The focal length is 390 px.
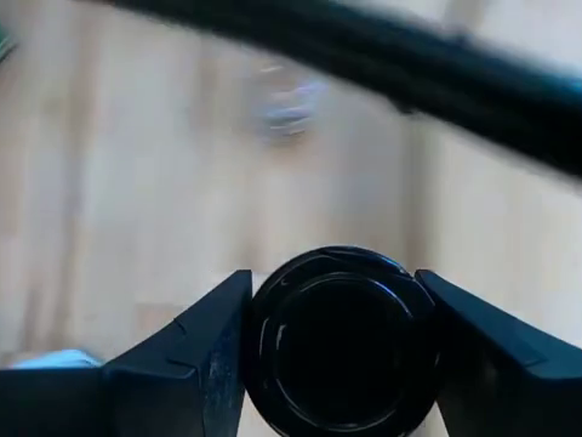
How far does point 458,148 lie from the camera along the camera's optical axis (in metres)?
0.261

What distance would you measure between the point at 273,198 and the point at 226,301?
0.215 m

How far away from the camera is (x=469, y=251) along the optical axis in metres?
0.250

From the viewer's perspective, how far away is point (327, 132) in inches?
12.08

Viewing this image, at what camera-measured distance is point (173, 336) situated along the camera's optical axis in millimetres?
68

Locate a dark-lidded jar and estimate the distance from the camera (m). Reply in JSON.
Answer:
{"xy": [341, 334], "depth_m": 0.084}

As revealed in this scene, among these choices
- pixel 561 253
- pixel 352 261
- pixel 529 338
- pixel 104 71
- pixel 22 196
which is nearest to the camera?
pixel 529 338

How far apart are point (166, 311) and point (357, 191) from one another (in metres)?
0.164

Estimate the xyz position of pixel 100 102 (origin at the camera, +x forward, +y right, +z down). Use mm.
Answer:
(304, -147, -89)

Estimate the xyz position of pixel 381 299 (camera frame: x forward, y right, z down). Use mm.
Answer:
(85, 20, 17)

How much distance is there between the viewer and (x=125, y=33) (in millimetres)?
315

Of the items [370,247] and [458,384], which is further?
[370,247]

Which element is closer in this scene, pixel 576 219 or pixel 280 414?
pixel 280 414

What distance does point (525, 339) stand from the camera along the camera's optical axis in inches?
2.61

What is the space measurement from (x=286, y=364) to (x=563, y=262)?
0.803 ft

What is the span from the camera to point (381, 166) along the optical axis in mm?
303

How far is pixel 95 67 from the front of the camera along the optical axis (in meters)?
0.309

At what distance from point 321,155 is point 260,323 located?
0.231 metres
